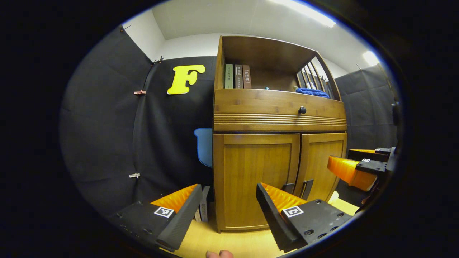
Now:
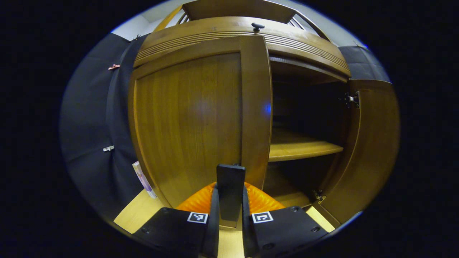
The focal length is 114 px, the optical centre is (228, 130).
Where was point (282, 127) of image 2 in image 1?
hidden
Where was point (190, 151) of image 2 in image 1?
hidden
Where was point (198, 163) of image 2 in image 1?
hidden
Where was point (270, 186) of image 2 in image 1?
hidden
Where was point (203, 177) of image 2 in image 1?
hidden
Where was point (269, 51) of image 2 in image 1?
[304, 131]
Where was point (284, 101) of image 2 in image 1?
hidden
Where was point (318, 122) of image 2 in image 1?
hidden
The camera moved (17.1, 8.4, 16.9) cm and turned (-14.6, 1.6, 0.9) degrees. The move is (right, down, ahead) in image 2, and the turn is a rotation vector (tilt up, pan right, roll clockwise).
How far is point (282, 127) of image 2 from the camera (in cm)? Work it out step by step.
Same point in image 1: hidden, so can't triangulate
Estimated depth ≈ 50.9 cm
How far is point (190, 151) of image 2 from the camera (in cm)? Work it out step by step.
Same point in image 1: hidden, so can't triangulate
Estimated depth ≈ 16.7 cm
